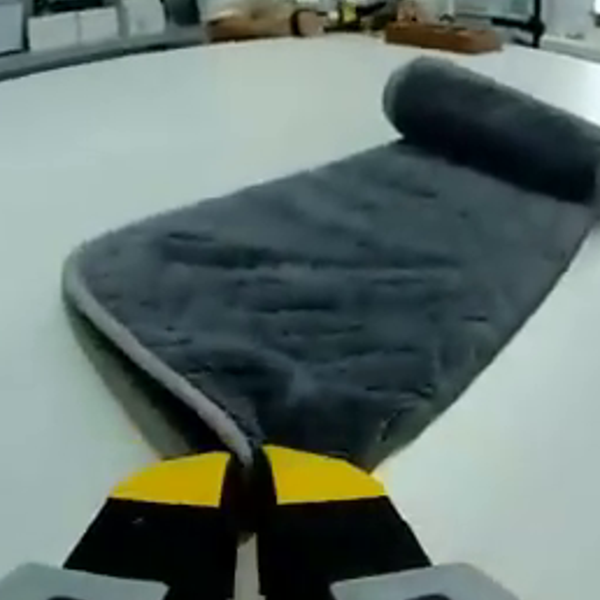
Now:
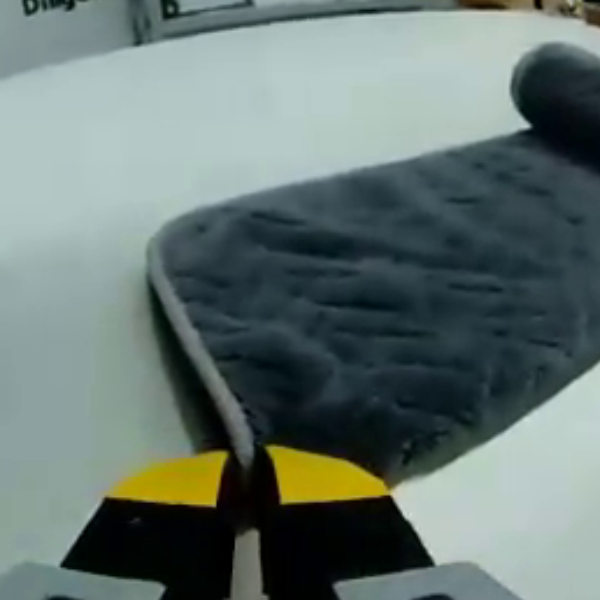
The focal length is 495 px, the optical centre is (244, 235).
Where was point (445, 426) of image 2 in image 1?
moved
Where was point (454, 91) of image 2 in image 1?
[119, 194]
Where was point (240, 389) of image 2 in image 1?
moved
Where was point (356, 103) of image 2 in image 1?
out of view
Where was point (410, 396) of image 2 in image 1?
moved
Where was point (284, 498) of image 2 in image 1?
on the gripper
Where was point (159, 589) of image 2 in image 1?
on the gripper
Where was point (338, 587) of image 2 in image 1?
on the gripper
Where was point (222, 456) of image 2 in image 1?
on the gripper
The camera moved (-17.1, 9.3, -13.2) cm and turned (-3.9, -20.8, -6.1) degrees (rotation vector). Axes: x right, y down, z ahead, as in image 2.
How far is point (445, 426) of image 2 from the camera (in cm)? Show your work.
Same point in image 1: it moved, so can't triangulate
Depth ≈ 11.9 cm
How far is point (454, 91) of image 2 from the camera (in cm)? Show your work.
Same point in image 1: (119, 194)
Lens distortion: too large to triangulate
Depth ≈ 44.8 cm
